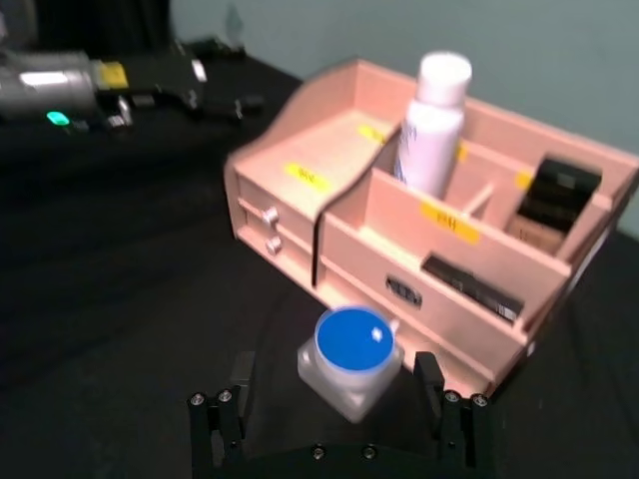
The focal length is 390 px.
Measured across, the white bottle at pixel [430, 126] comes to 40 mm.
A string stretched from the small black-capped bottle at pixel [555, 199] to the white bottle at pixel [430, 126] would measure 96 mm.
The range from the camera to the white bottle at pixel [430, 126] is 278 mm.
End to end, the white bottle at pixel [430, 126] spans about 100 mm.
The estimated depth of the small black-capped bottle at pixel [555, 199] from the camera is 260 mm.
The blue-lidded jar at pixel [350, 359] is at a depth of 254 mm.
